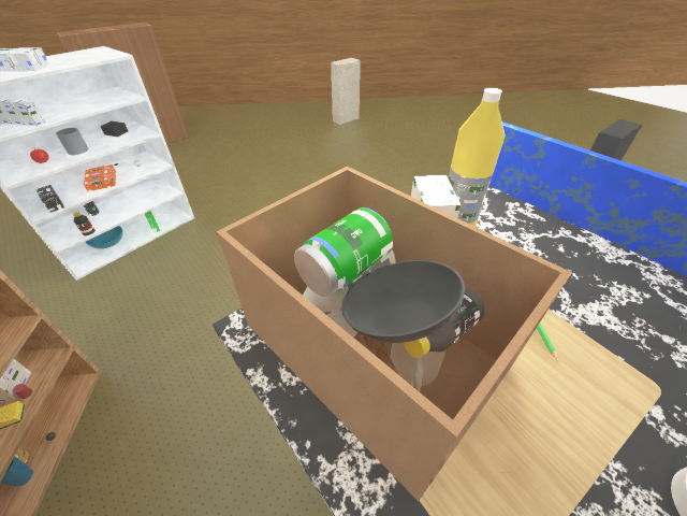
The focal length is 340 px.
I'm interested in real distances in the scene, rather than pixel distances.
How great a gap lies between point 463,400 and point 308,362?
0.246m

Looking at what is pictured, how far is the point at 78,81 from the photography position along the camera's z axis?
1.668 metres

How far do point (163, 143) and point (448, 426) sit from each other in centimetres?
201.4

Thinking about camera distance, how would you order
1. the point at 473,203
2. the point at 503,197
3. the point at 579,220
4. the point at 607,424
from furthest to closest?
1. the point at 503,197
2. the point at 579,220
3. the point at 473,203
4. the point at 607,424

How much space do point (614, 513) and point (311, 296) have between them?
46.4 centimetres

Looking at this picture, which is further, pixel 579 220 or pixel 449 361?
pixel 579 220

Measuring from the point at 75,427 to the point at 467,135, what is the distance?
1.599 metres

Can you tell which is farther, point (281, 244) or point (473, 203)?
point (473, 203)

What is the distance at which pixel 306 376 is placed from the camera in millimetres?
510

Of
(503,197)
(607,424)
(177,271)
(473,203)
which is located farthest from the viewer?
(177,271)

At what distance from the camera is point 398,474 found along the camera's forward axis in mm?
427

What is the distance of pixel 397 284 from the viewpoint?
0.481 meters

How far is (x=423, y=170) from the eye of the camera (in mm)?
2589

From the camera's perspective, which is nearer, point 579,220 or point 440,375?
point 440,375

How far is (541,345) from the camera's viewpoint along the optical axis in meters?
0.585

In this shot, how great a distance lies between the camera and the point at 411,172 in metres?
2.567

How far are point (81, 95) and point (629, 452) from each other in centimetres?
237.0

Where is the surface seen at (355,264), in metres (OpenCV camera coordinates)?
(0.016, 0.009, 0.445)

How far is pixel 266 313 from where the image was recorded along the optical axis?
494 mm

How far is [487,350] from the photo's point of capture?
56.7cm

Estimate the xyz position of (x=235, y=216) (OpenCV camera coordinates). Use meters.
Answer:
(-0.695, -0.266, 2.178)

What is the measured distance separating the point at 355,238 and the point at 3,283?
3.844 feet

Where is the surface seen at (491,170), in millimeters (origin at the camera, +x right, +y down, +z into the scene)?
(301, -179, 691)
